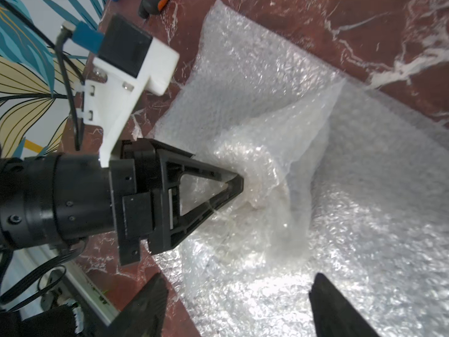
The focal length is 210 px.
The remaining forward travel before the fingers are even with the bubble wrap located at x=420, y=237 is 8 centimeters.
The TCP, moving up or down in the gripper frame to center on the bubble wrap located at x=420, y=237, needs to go 5 centimeters down.
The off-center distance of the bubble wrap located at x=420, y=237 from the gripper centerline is 16 centimeters right.
